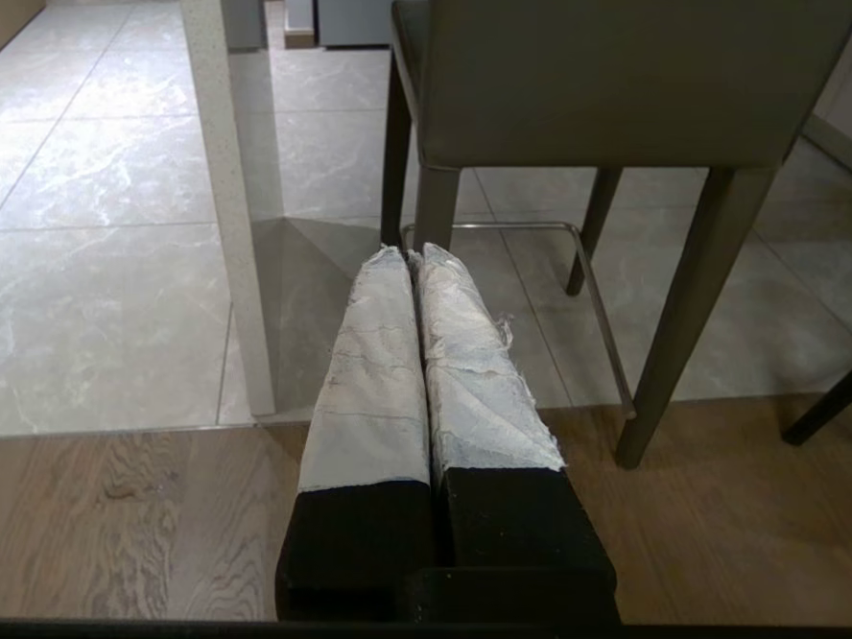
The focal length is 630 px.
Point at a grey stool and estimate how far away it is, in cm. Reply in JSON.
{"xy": [606, 59], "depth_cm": 56.7}
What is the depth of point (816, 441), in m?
1.06
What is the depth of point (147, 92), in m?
2.11
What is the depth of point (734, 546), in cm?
92.3
